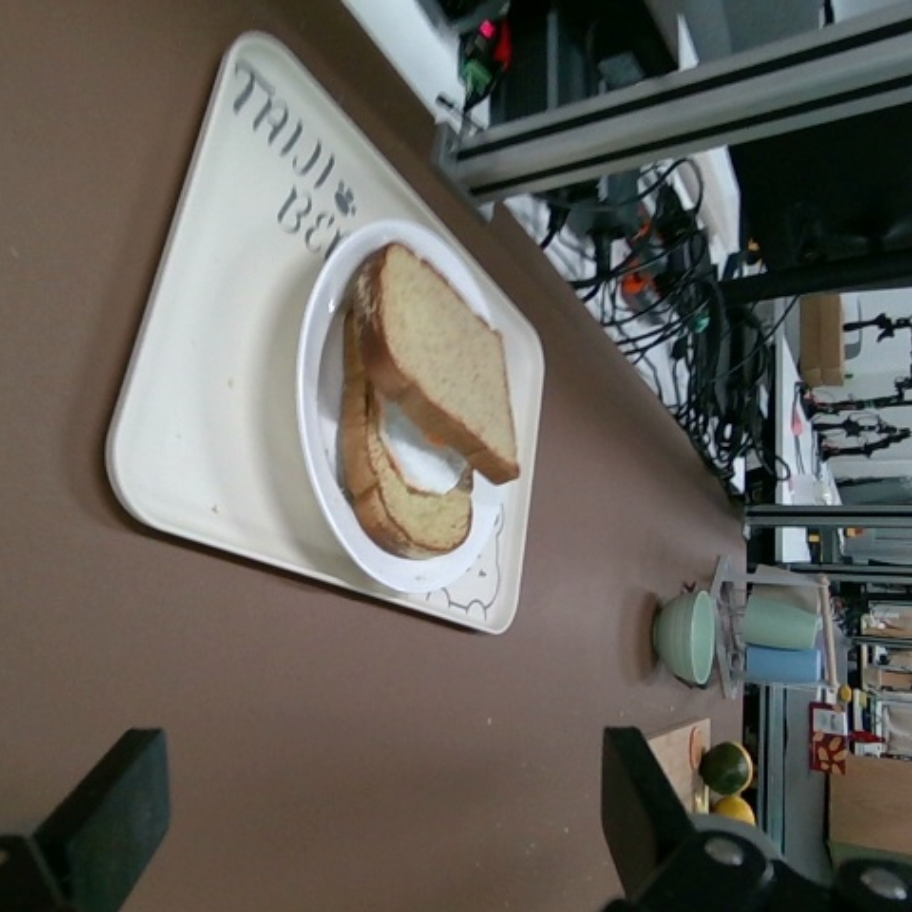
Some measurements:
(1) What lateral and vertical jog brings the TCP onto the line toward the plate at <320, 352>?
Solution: Left by 0.054 m / up by 0.103 m
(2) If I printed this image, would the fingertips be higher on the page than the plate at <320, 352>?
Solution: No
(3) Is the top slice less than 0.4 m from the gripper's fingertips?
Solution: Yes
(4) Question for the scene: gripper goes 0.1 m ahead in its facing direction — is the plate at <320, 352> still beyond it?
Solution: Yes
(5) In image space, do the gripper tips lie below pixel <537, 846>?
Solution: No
